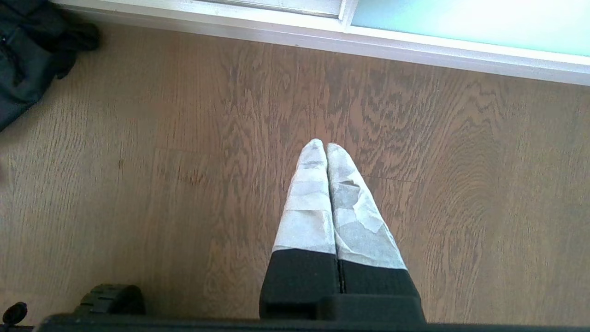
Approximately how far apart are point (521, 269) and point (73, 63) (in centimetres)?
94.1

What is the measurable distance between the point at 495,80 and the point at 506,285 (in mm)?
396

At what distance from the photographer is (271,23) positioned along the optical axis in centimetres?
48.5

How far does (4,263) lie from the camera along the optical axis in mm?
577

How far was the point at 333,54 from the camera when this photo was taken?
546 millimetres

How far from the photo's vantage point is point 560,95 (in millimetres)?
548

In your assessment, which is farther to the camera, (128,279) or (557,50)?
(128,279)

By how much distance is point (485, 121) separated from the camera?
21.68 inches

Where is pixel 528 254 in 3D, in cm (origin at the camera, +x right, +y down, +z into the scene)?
(45.0, 17.3, 57.1)

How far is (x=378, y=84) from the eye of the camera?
0.547 meters

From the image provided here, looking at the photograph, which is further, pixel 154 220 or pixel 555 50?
pixel 154 220

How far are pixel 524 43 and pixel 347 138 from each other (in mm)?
306

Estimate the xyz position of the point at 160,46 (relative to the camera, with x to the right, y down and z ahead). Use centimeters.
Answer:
(-25.8, -22.3, 55.2)

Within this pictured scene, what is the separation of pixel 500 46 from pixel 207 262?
63.3cm

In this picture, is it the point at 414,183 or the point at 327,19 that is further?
the point at 414,183

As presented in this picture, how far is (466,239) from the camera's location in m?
0.568

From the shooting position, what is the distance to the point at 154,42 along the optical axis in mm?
552
